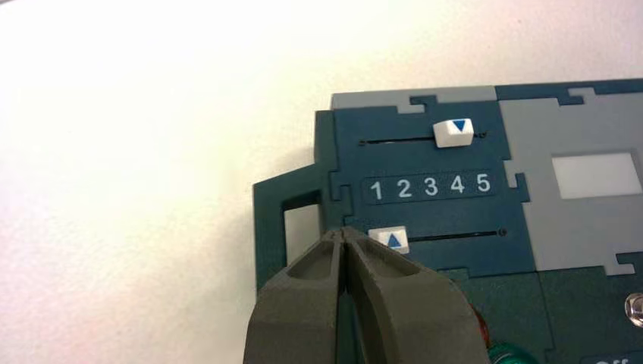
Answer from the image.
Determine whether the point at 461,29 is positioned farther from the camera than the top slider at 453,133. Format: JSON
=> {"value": true}
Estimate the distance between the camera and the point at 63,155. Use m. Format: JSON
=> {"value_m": 0.265}
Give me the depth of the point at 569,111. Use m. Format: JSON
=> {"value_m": 0.195}
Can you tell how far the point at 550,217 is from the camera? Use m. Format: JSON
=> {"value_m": 0.178}
